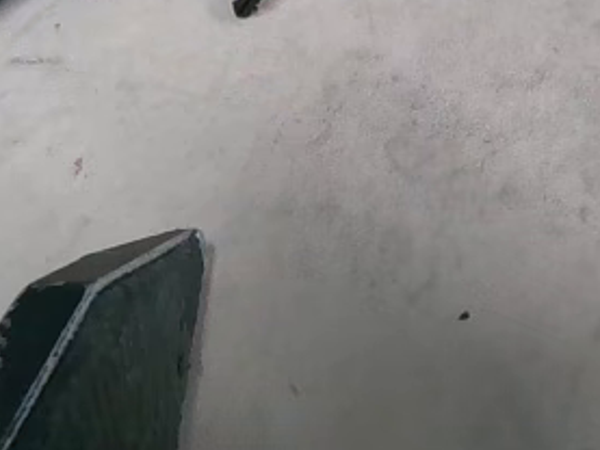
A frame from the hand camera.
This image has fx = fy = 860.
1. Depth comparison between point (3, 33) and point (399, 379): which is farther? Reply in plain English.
That would be point (3, 33).
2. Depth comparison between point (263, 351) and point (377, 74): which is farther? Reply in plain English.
That would be point (377, 74).
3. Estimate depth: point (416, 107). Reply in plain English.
The depth is 11.9 cm.
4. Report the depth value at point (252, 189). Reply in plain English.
Roughly 11.6 cm.
